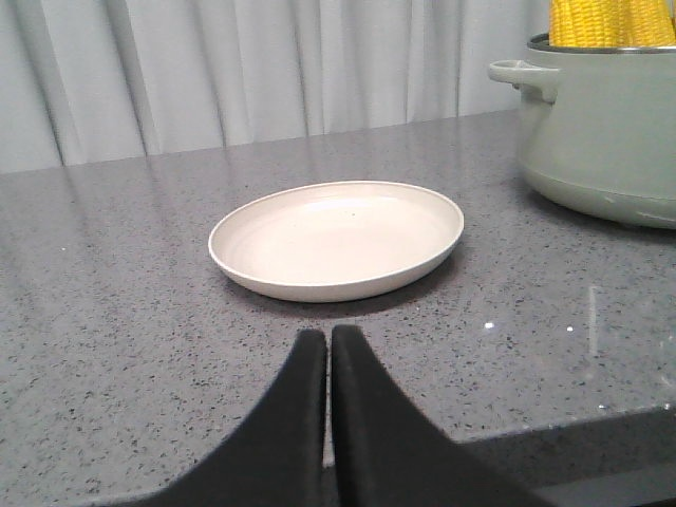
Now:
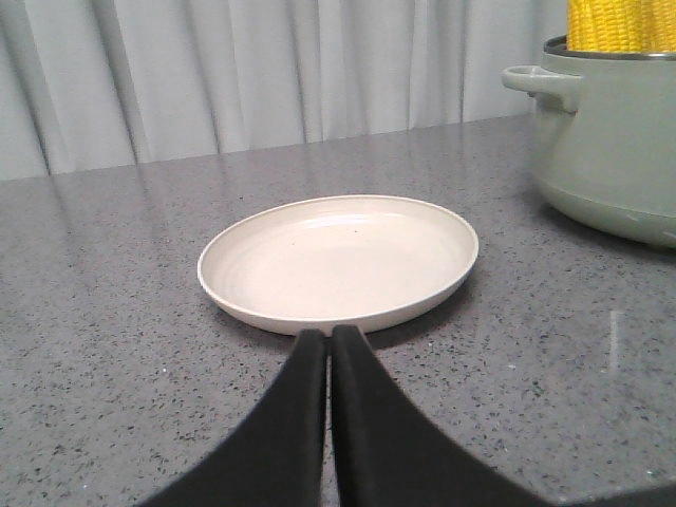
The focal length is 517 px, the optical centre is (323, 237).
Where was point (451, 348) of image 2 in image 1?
[436, 311]
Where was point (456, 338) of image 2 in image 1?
[441, 303]
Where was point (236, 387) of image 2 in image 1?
[244, 343]
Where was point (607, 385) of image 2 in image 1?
[572, 339]
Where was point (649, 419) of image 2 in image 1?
[605, 366]
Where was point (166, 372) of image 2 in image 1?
[182, 332]
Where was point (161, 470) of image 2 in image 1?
[180, 409]
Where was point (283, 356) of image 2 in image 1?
[286, 320]
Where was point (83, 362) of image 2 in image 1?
[107, 326]
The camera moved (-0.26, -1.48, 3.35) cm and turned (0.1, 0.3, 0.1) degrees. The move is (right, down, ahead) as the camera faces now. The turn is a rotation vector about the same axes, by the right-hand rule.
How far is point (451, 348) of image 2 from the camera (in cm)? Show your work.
Match in image 1: (436, 311)
Lens distortion: small
Corrected for the turn = (436, 311) rotated by (-0.1, -0.3, -0.1) degrees = (433, 312)
Disparity in y = 312 - 348 = -36 px
Pixels from centre = 312 - 237 = 75 px
Depth = (focal length × move down - pixels from centre × move ahead) / disparity = (517 × (-1.48) - 75 × 3.35) / (-36) = (-765.16 - 251.25) / (-36) = -1016.41 / (-36) = 28.2 cm
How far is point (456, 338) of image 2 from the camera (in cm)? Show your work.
Match in image 1: (441, 303)
Lens distortion: small
Corrected for the turn = (441, 303) rotated by (-0.1, -0.3, -0.1) degrees = (438, 304)
Disparity in y = 304 - 338 = -34 px
Pixels from centre = 304 - 237 = 67 px
Depth = (focal length × move down - pixels from centre × move ahead) / disparity = (517 × (-1.48) - 67 × 3.35) / (-34) = (-765.16 - 224.45) / (-34) = -989.61 / (-34) = 29.1 cm
